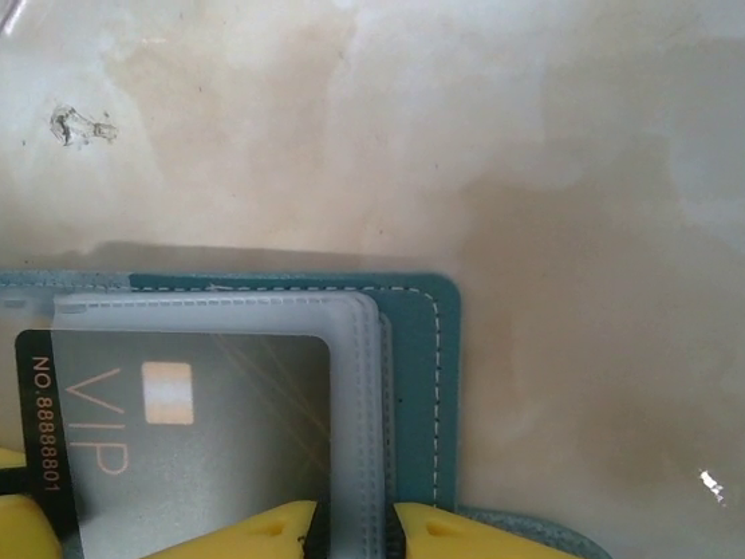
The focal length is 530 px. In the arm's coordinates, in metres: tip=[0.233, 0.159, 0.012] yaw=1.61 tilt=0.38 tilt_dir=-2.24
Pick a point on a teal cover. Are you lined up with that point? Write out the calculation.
Teal cover: pixel (414, 377)
Where the gripper would land: (357, 526)
Error right in the image ≈ 0.009 m
Error up in the image ≈ 0.028 m
Image right, in the arm's axes = (cos(yaw), sin(yaw)) = (cos(1.61), sin(1.61)) = (-0.039, 0.999)
Image up, in the arm's axes = (-sin(yaw), cos(yaw)) = (-0.999, -0.039)
Move = error right × image right + error up × image up = 0.009 × (-0.039, 0.999) + 0.028 × (-0.999, -0.039) = (-0.028, 0.008) m
Goal = tip + move = (0.233, 0.159) + (-0.028, 0.008) = (0.205, 0.167) m
Distance to move = √((-0.028)² + 0.008²) = 0.029 m
Lined up (within 0.02 m)? 0.029 ≥ 0.02, so no
